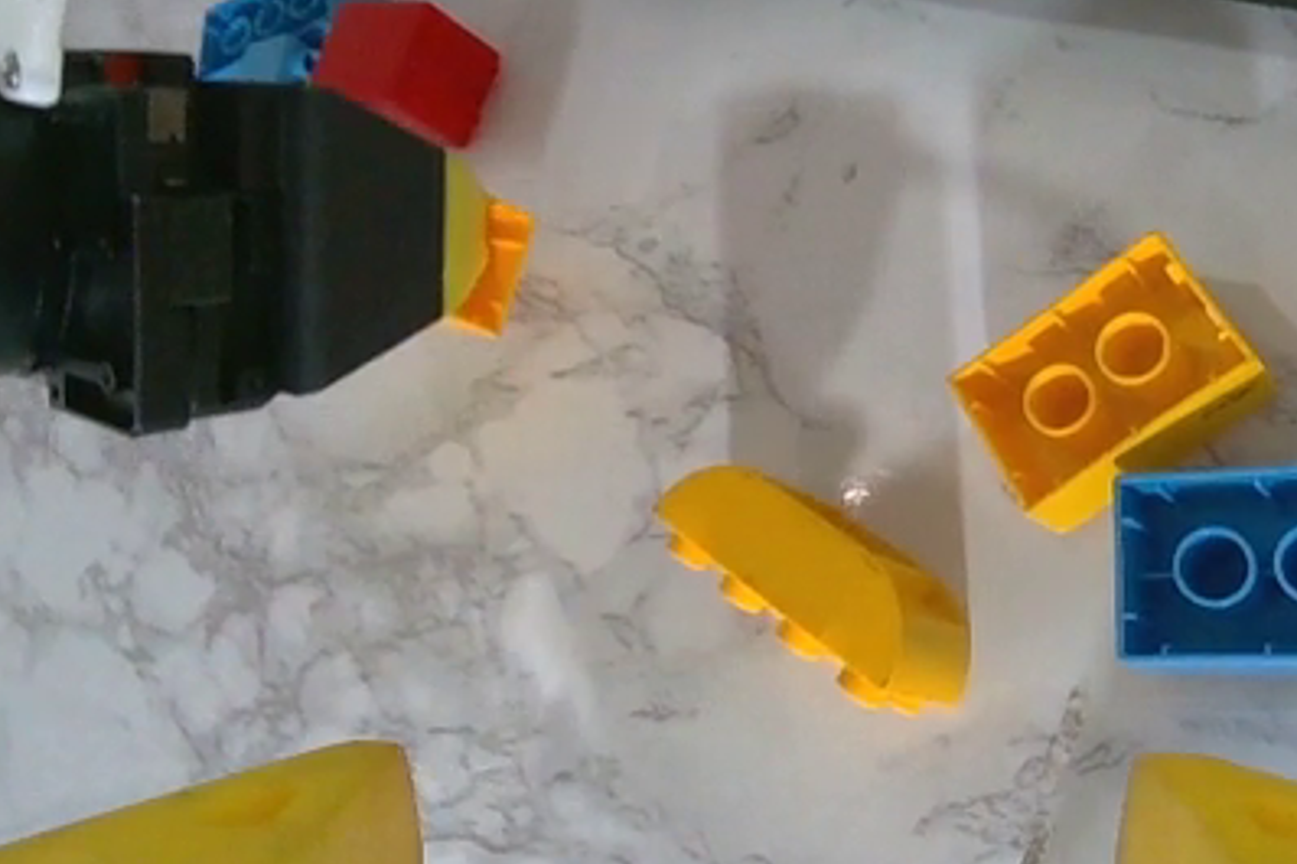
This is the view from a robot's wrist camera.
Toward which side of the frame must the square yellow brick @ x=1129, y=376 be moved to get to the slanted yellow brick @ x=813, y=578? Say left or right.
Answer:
Left.
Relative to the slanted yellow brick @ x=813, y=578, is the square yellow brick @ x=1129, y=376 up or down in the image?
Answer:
Up.
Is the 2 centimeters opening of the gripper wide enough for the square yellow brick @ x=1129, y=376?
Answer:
No.
